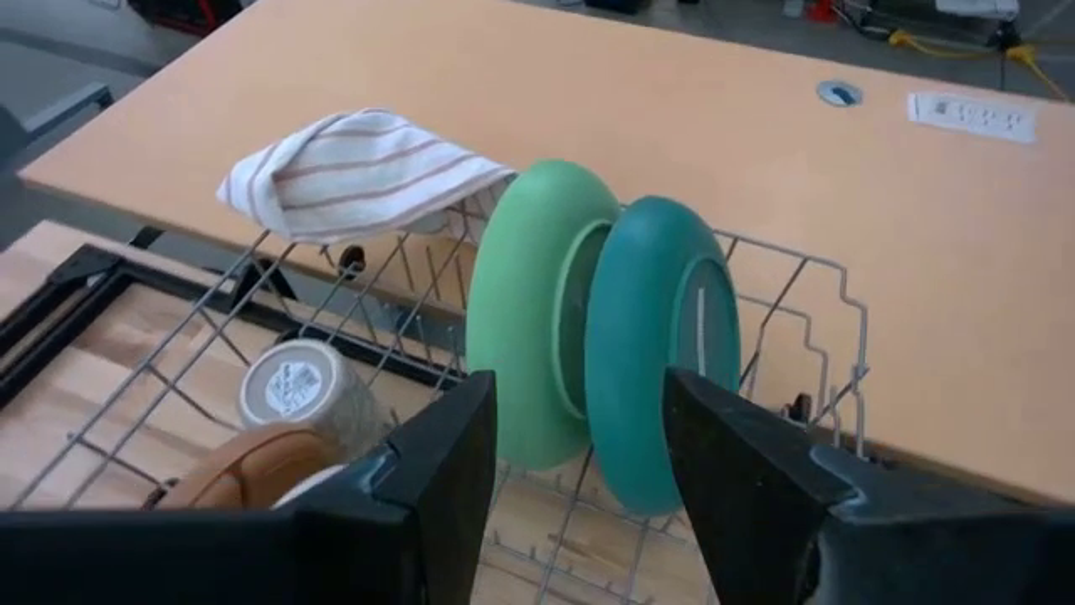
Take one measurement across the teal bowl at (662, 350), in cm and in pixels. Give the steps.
Actual size ~ 22.1 cm
Edge pixels: (662, 199), (662, 513)
Size in pixels = 513 - 199 = 314 px
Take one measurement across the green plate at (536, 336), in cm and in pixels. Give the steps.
Actual size ~ 22.1 cm
Edge pixels: (515, 466), (556, 160)
Size in pixels = sqrt((556 - 515)**2 + (466 - 160)**2) = 309 px
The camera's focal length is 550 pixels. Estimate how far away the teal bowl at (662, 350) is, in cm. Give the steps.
Distance from the camera = focal length * actual size / size in pixels = 550 * 22.1 / 314 = 38.7 cm
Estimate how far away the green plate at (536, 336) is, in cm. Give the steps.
Distance from the camera = focal length * actual size / size in pixels = 550 * 22.1 / 309 = 39.3 cm
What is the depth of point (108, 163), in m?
0.777
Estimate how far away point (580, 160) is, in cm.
78.2
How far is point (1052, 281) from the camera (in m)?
0.668
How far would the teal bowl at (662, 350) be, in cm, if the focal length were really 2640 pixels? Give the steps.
Distance from the camera = focal length * actual size / size in pixels = 2640 * 22.1 / 314 = 185.8 cm
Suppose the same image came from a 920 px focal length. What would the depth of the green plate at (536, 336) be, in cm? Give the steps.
Distance from the camera = focal length * actual size / size in pixels = 920 * 22.1 / 309 = 65.8 cm
